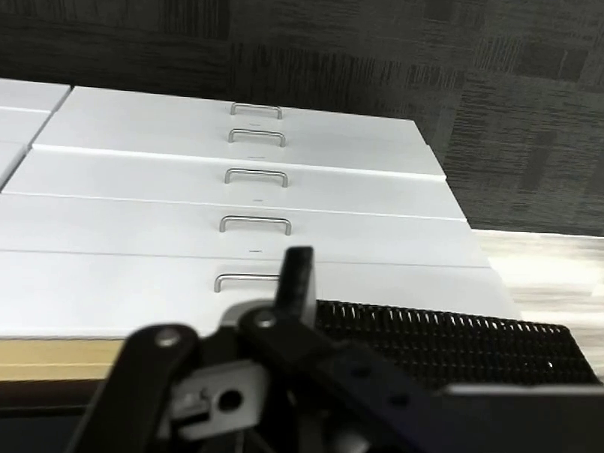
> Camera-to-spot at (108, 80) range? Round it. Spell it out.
one hundred thirty-seven centimetres
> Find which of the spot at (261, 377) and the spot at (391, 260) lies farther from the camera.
the spot at (391, 260)
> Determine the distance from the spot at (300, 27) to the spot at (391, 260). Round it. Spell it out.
seventy centimetres
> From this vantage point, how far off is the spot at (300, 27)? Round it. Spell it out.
one hundred thirty-one centimetres
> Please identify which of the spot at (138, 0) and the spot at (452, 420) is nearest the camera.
the spot at (452, 420)
